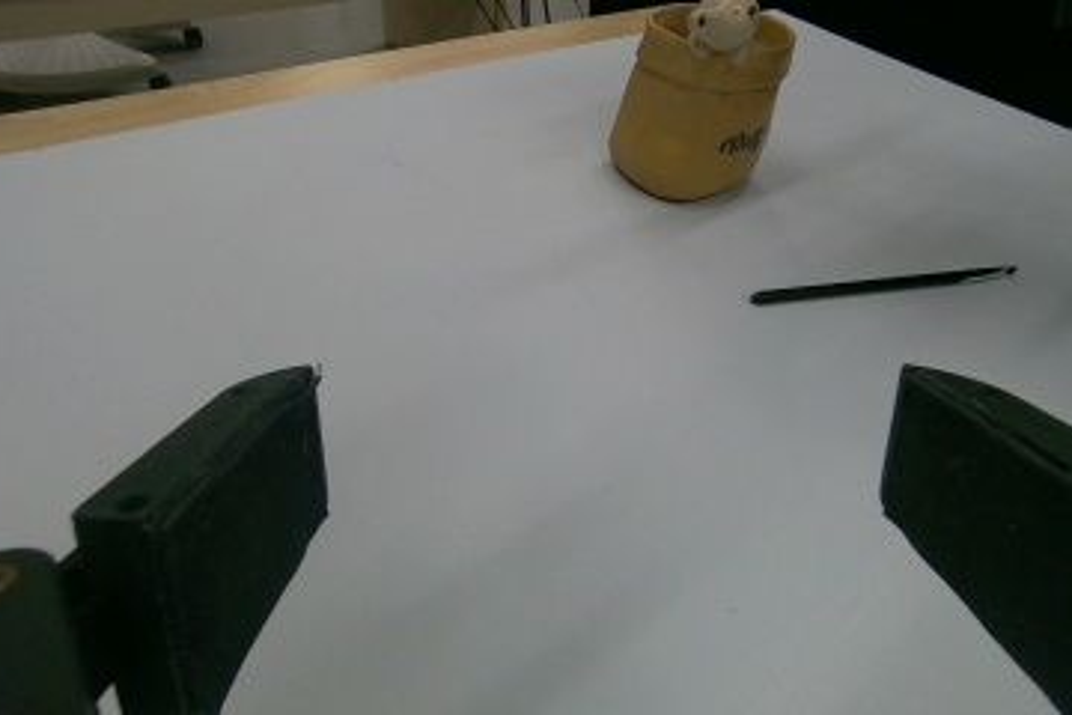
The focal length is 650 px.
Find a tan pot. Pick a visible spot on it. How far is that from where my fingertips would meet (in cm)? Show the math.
Where the fingertips would meet: pixel (592, 399), depth ≈ 11.4 cm
Tan pot: pixel (695, 108), depth ≈ 30.8 cm
Forward = object depth − fingertip depth = 30.8 − 11.4 = 19.4 cm
Right of the fingertips ≈ 6.6 cm
Down from the fingertips ≈ -12.6 cm
Total distance = √(forward² + right² + down²) = √(19.4² + 6.6² + (-12.6)²) = 24.1 cm
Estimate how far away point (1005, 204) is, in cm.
37.5
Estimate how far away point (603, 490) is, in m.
0.21
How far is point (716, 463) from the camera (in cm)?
22.3
